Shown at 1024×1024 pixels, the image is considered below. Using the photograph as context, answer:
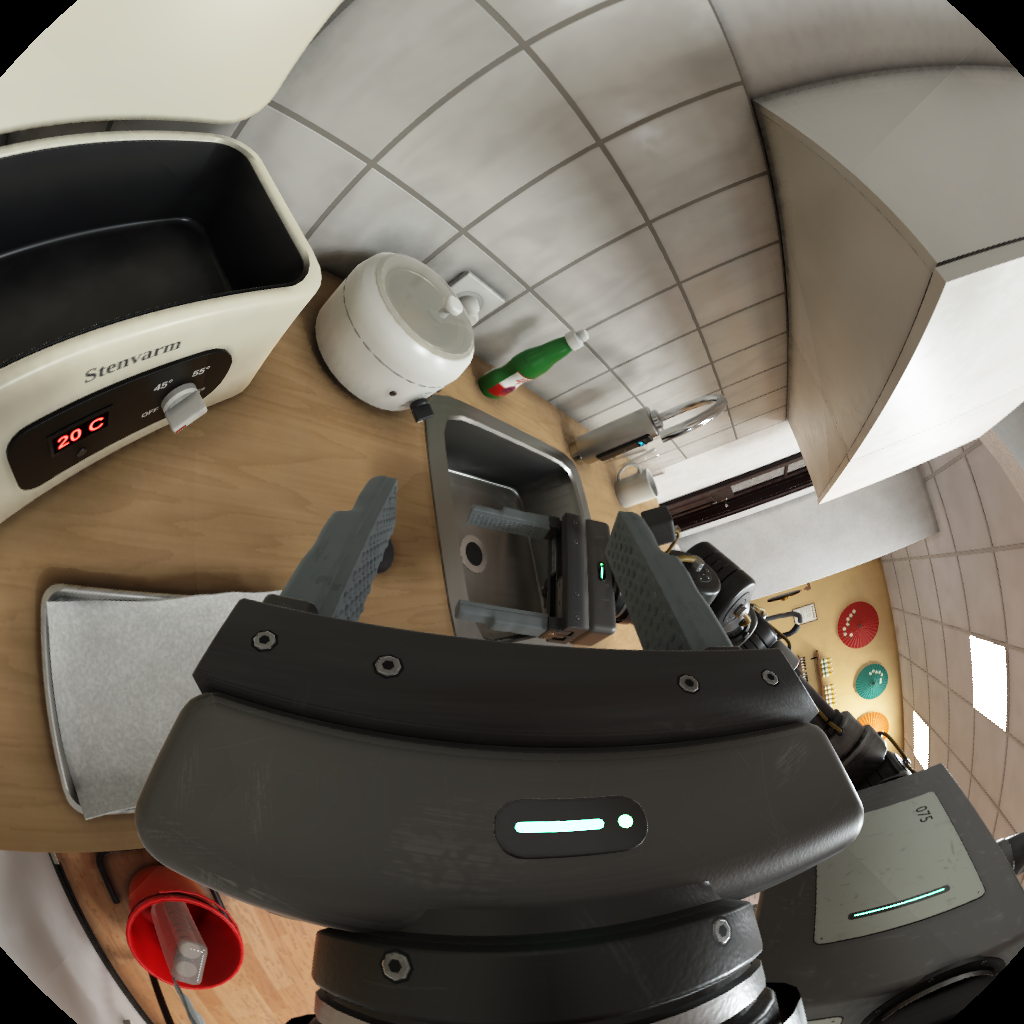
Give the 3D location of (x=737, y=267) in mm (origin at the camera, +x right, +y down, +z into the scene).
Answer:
(373, -404, 511)

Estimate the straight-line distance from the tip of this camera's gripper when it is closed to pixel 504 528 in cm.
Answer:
22.2

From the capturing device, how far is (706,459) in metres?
1.437

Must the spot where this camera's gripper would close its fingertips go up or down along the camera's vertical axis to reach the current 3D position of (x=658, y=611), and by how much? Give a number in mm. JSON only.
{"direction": "down", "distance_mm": 27}

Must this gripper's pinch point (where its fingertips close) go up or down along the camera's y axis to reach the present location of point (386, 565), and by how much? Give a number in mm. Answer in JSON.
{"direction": "down", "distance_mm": 48}

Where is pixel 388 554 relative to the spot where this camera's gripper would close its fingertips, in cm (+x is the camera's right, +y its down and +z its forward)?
(-11.4, 3.8, 21.5)

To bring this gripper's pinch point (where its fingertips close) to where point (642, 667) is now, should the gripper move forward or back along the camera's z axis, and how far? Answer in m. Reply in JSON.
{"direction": "back", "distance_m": 0.088}

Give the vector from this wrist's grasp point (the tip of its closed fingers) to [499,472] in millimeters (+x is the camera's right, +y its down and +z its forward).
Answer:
(-22, -79, 635)

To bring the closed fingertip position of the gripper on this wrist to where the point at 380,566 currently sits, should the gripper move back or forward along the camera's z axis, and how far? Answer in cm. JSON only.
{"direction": "forward", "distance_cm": 20.4}

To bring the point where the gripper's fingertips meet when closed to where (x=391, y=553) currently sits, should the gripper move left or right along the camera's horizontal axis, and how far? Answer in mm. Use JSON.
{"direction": "left", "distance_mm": 113}

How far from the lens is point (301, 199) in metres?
0.312

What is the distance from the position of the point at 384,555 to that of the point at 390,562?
1.0 centimetres

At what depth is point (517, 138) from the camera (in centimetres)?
30.1

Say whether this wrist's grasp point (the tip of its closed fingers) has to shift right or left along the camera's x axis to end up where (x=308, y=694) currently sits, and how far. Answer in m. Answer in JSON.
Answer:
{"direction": "left", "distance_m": 0.027}

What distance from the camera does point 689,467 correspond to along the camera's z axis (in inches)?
58.82

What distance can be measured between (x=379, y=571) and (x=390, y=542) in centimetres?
3.2

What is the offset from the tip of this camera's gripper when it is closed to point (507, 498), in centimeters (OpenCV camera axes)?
(-0.8, -3.1, 70.5)

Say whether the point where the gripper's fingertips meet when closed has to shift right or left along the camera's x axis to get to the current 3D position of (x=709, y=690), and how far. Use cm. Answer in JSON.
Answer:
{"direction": "right", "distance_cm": 3.7}

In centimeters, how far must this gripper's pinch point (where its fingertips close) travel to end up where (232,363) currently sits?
23.9
